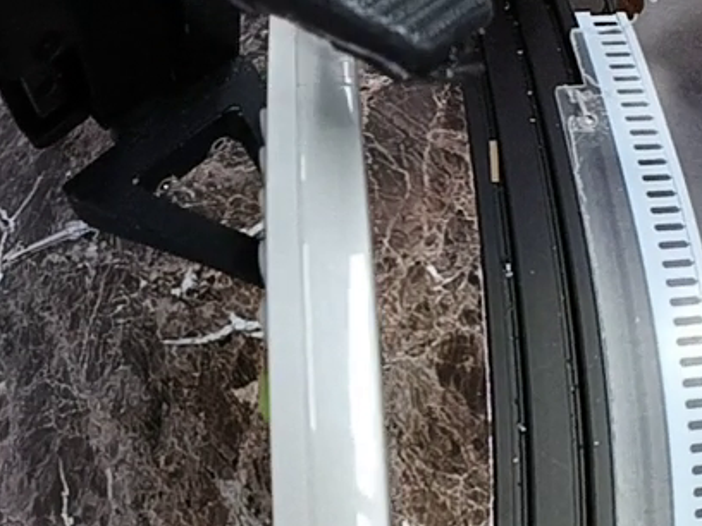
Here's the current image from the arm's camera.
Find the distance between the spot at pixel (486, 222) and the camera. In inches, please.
roughly 12.6 in
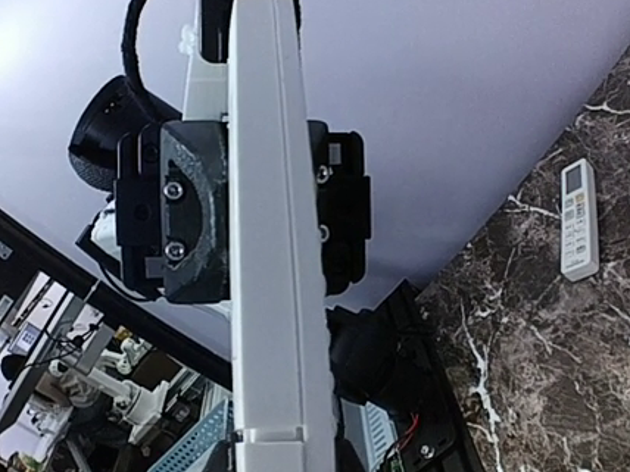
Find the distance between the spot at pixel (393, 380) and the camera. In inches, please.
roughly 20.1 in
